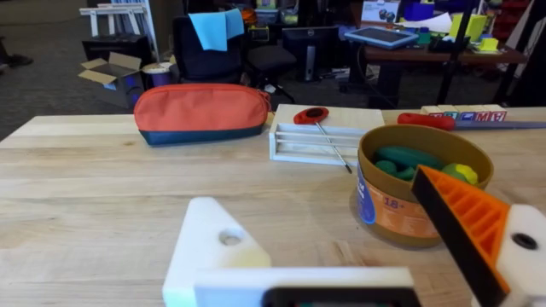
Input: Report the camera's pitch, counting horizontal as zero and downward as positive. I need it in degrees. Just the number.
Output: 33
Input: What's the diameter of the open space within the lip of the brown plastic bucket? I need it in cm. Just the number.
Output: 12.9
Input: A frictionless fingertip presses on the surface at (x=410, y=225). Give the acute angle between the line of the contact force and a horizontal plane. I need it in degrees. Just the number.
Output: 5
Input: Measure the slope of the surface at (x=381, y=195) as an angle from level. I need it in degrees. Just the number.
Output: 88
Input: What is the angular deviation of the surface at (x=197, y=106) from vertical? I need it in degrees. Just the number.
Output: 26
